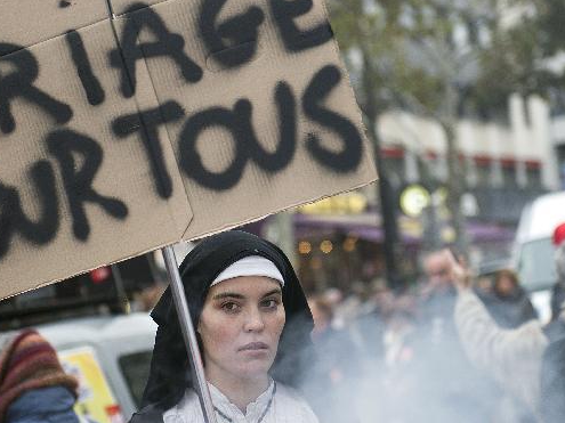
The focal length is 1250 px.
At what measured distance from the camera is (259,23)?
300 cm

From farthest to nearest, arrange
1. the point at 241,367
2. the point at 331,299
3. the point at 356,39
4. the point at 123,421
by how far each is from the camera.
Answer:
the point at 356,39 → the point at 331,299 → the point at 123,421 → the point at 241,367

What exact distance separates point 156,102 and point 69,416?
1.55 m

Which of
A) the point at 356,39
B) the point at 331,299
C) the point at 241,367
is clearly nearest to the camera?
the point at 241,367

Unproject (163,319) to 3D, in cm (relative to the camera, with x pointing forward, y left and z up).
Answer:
(293, 28, -25)

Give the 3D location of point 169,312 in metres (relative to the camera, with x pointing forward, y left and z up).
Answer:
(2.91, 0.26, -0.24)

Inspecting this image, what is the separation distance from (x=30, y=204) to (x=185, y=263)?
1.30ft

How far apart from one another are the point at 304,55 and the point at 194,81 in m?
0.27

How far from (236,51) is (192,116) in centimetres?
19

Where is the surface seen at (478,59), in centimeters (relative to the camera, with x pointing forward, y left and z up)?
(2873, -449, 348)

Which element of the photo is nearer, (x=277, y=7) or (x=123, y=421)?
(x=277, y=7)

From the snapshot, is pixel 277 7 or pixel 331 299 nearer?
pixel 277 7

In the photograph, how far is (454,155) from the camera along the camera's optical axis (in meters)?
25.0

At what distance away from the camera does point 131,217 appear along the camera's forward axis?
9.65ft

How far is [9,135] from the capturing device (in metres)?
2.97

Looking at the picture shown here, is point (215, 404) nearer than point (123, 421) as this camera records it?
Yes

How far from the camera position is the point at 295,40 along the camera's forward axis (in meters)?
2.99

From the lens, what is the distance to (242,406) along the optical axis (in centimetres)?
284

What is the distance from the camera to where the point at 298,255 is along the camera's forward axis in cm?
2920

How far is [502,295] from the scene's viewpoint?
9.87 m

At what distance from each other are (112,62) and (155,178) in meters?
0.30

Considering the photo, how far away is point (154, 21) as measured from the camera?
2.98 m

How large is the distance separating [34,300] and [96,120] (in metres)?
3.64
